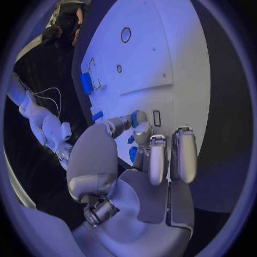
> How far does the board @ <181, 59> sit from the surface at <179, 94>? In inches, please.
approximately 1.5in
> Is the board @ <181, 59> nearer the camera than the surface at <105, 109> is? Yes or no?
yes
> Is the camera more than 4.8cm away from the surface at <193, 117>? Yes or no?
yes
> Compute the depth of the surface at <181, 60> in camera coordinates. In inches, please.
approximately 2.4in
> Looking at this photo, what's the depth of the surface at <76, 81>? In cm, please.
approximately 34.8cm
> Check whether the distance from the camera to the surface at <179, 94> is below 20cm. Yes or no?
yes
